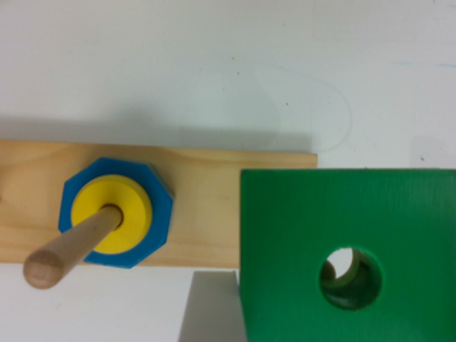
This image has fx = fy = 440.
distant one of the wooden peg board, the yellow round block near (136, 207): The wooden peg board.
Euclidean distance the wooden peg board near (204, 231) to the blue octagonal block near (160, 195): 50 mm.
